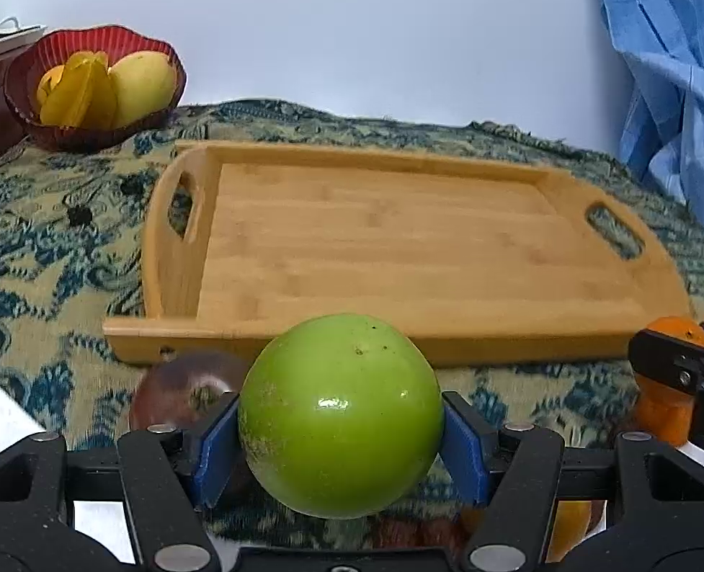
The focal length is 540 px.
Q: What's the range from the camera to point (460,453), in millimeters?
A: 117
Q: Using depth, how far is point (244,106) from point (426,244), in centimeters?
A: 38.1
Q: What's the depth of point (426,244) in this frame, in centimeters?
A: 38.1
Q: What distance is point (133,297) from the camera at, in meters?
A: 0.299
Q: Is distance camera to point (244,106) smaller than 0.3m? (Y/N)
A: N.
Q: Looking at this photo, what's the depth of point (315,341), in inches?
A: 5.4
